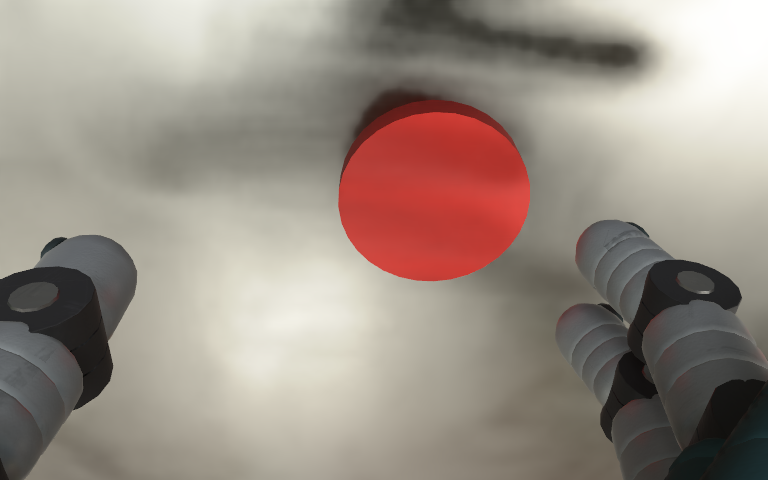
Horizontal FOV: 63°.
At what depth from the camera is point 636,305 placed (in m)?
0.12

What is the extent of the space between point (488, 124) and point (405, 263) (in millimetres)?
47

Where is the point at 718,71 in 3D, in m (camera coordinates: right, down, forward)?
(0.086, -0.043, 0.162)

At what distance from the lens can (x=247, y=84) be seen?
0.536ft

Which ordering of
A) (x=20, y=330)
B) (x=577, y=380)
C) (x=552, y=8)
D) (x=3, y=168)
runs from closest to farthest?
(x=20, y=330)
(x=552, y=8)
(x=3, y=168)
(x=577, y=380)

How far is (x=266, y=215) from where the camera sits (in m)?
0.18

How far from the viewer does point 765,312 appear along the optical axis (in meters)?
0.20

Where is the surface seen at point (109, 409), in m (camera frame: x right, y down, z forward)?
(-0.098, 0.061, 0.226)

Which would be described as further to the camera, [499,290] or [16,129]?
[499,290]

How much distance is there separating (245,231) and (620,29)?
0.12 m

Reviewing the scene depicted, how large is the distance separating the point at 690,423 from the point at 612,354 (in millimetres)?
40

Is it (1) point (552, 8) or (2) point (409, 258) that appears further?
(2) point (409, 258)

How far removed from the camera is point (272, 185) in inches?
7.04

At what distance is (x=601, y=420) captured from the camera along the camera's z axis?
0.14 m

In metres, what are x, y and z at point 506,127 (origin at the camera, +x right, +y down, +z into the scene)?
(0.033, -0.030, 0.170)

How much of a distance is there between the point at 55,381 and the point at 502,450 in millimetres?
174

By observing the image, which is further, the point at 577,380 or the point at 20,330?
the point at 577,380

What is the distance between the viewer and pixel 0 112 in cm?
16.7

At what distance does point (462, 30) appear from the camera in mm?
156

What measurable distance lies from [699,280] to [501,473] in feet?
0.51

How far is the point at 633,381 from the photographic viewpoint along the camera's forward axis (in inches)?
4.97

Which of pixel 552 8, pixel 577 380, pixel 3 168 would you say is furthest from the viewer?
pixel 577 380

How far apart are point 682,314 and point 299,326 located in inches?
4.97
